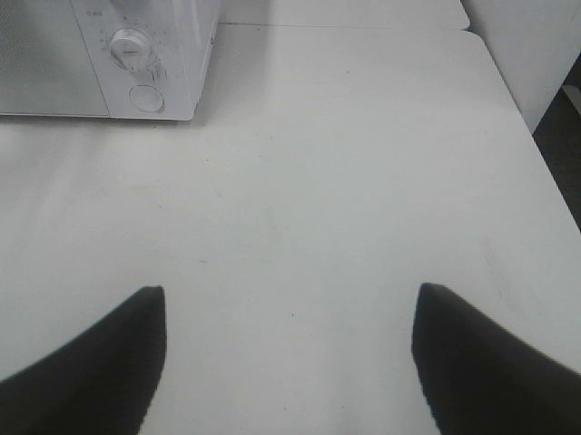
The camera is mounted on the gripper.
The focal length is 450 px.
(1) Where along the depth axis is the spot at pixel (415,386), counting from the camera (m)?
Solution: 0.346 m
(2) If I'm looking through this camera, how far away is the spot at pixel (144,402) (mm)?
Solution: 103 mm
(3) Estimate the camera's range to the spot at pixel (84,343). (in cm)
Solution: 8.8 cm
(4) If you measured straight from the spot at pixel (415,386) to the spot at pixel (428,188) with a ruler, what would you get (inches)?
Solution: 8.3 in
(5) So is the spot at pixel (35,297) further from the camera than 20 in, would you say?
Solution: no
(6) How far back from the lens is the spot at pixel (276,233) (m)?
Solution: 0.436 m
